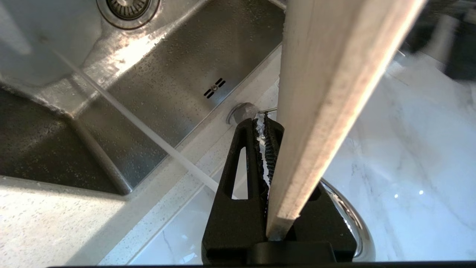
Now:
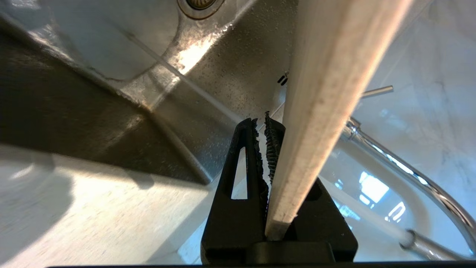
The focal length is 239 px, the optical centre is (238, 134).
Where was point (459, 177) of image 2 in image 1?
[364, 187]
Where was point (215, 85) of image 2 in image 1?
[141, 94]
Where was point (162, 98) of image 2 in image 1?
[86, 105]
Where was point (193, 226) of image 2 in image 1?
[113, 239]
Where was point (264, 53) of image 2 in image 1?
[191, 67]
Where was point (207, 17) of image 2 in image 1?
[136, 28]
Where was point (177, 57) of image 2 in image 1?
[101, 64]
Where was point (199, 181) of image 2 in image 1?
[115, 191]
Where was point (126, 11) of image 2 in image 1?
[37, 13]
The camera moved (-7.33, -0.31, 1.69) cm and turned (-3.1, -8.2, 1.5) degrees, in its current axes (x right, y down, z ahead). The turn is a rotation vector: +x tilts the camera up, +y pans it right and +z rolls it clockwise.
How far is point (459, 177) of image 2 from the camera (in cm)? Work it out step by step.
In image 1: (364, 187)
Lens distortion: small
Corrected for the turn = (364, 187) rotated by (3.1, 8.2, -1.5) degrees = (411, 174)
Disparity in x = 411 - 459 = -48 px
Pixels from centre = 411 - 238 = 173 px
Depth = (focal length × move right - pixels from centre × move ahead) / disparity = (239 × (-7.33) - 173 × 1.69) / (-48) = (-1751.87 - 292.37) / (-48) = -2044.24 / (-48) = 42.6 cm
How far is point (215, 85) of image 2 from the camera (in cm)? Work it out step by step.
In image 1: (141, 94)
Lens distortion: small
Corrected for the turn = (141, 94) rotated by (3.1, 8.2, -1.5) degrees = (177, 85)
Disparity in x = 177 - 215 = -38 px
Pixels from centre = 177 - 238 = -61 px
Depth = (focal length × move right - pixels from centre × move ahead) / disparity = (239 × (-7.33) - (-61) × 1.69) / (-38) = (-1751.87 - (-103.09)) / (-38) = -1648.78 / (-38) = 43.4 cm
